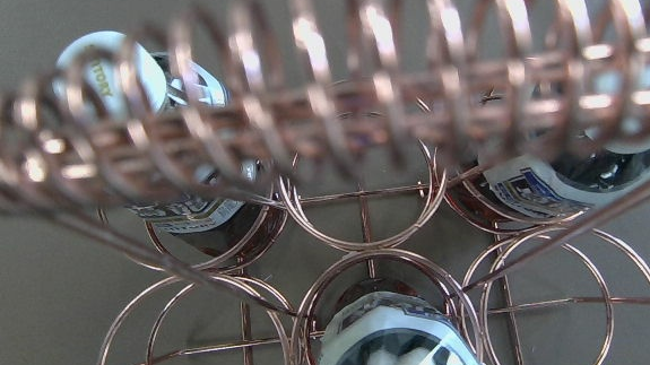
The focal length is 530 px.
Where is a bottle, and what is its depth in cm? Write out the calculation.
Location: (392, 352)
Opposite edges: (322, 349), (469, 349)
Apparent size = 469 − 322 = 147 px
True size ≈ 5.5 cm
Distance from the camera = focal length × true size ÷ apparent size = 530 × 5.5 ÷ 147 = 19.8 cm
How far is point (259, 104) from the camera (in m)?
0.12
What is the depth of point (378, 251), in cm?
34.8
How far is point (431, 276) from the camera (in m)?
0.35
